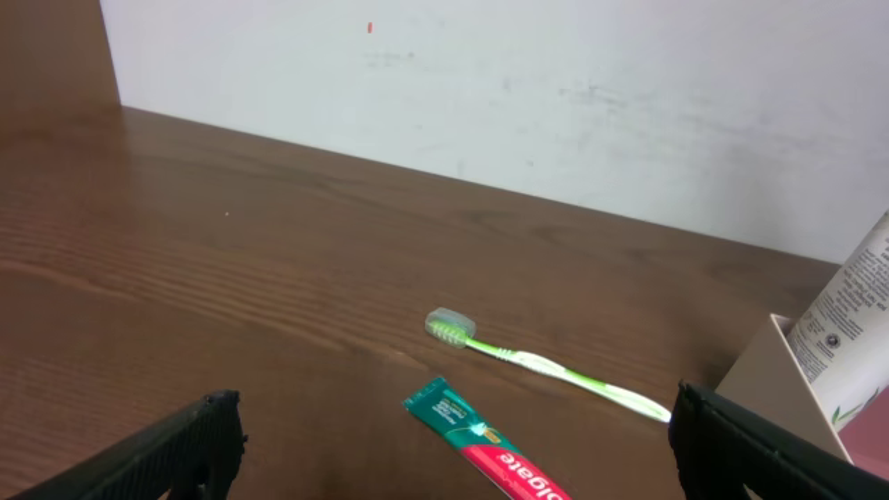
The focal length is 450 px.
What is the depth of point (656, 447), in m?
0.30
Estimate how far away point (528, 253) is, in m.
0.49
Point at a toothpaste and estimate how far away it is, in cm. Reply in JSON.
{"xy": [436, 404], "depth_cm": 29.1}
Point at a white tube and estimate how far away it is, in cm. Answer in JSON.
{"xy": [838, 339], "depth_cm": 24.2}
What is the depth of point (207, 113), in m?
0.64
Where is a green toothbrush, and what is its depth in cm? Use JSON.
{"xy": [449, 325], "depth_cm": 35.5}
